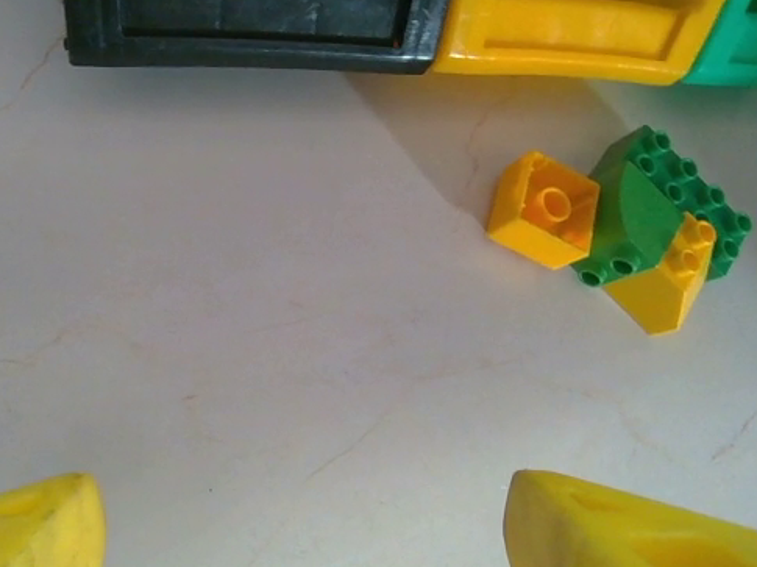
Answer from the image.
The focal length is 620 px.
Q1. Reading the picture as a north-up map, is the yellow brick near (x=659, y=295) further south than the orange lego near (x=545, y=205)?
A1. yes

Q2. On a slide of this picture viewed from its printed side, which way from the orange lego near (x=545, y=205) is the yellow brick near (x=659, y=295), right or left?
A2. right

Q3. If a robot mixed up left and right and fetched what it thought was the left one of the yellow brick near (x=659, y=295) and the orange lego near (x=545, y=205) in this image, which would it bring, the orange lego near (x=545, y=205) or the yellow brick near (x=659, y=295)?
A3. the yellow brick

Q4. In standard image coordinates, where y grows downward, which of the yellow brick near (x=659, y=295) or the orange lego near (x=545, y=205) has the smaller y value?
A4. the orange lego

